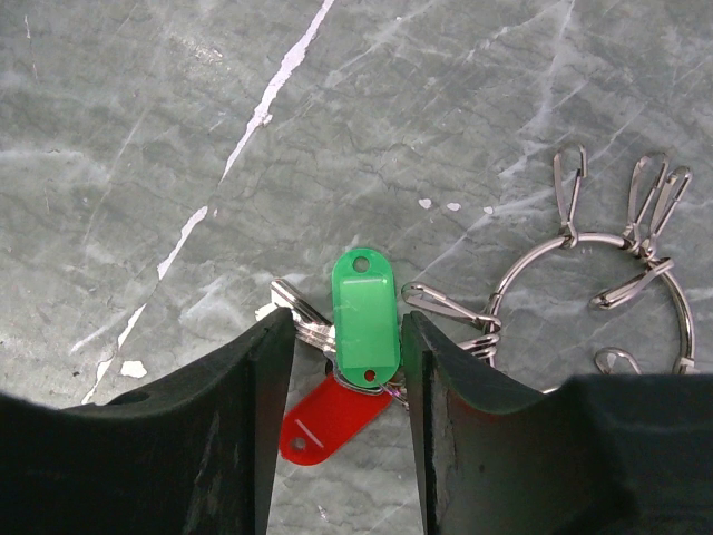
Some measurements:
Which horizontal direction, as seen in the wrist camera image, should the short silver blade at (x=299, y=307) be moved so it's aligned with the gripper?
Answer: Right.
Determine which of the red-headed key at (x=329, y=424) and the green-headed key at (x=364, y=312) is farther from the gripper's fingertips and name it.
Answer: The red-headed key.
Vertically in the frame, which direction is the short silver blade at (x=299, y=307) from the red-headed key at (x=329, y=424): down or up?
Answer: Up.
